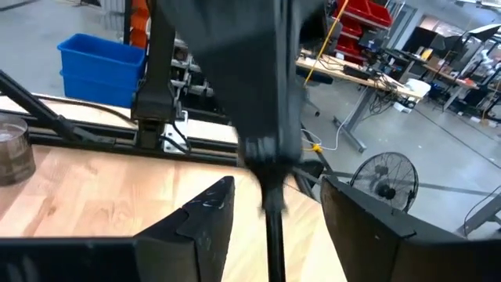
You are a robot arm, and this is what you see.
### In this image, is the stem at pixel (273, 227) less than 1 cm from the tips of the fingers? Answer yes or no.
No.

